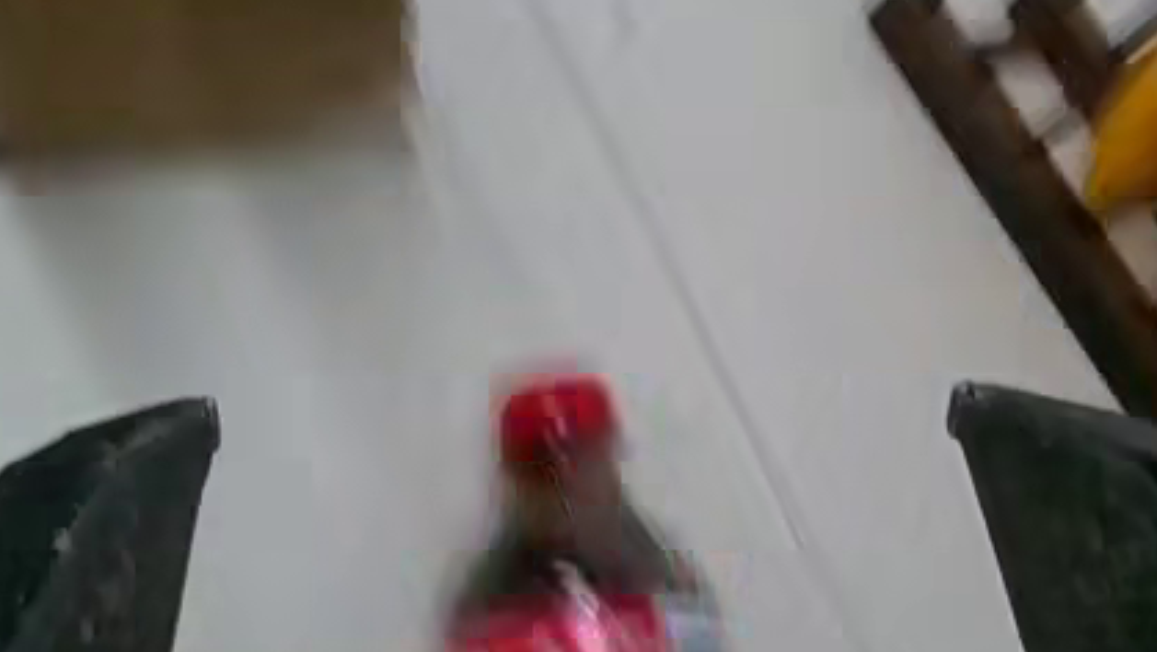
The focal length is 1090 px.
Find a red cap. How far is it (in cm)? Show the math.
Location: (559, 413)
Opposite edges: (499, 433), (611, 400)
Span in pixels = sqrt((611 - 499)^2 + (433 - 400)^2) = 117 px
True span: about 2.3 cm
Distance = focal length * true span / span in pixels = 1090 * 2.3 / 117 = 21.4 cm
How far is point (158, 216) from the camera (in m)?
0.276
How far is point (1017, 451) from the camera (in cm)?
9.0
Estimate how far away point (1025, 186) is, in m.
0.418
